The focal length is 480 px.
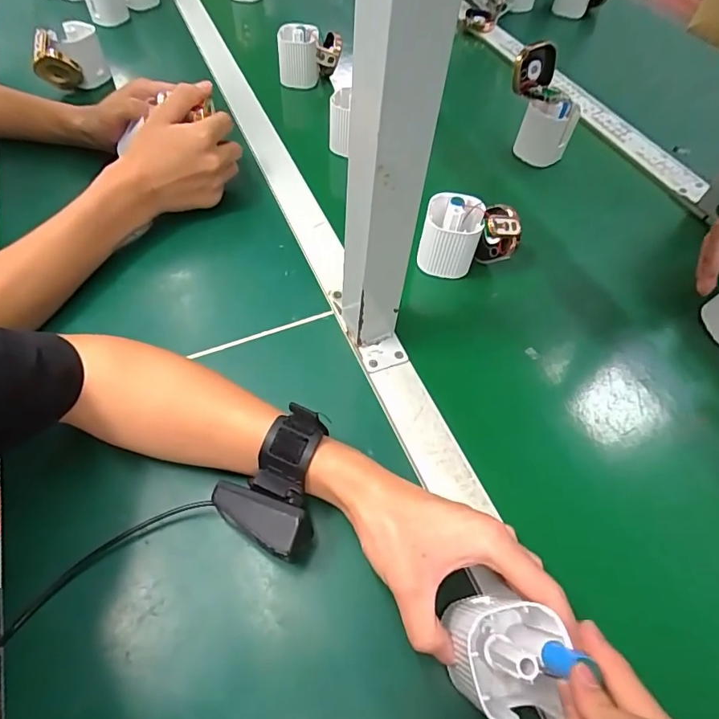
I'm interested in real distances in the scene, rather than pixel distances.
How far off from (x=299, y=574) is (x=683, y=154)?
0.688m

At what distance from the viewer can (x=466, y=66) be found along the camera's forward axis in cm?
88.4

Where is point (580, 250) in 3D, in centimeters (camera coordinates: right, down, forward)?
(26.1, -13.3, 58.5)

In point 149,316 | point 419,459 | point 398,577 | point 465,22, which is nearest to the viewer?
point 398,577

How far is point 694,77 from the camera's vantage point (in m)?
0.870

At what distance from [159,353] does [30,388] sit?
87 mm

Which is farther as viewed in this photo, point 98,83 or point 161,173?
point 98,83

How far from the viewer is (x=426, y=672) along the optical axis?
30.0cm

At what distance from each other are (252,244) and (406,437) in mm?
265

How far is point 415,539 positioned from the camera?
28.4cm

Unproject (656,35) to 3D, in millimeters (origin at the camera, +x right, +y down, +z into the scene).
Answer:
(518, -573, 856)

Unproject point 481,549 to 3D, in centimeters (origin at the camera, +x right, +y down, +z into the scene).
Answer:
(6.7, 10.7, 27.9)

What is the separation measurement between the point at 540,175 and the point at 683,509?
40.9 centimetres

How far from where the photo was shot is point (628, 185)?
599mm

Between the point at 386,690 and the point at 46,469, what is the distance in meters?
0.276

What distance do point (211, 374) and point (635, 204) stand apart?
0.542 m

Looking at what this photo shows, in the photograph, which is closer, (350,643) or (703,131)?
(350,643)

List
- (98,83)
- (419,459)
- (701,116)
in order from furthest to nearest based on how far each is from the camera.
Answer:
(701,116), (98,83), (419,459)

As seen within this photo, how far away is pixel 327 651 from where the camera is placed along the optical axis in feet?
1.009

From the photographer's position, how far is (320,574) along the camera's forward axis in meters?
0.325

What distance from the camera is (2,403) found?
0.256 meters

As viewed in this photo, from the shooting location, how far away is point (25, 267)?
411 mm

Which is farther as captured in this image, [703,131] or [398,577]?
[703,131]
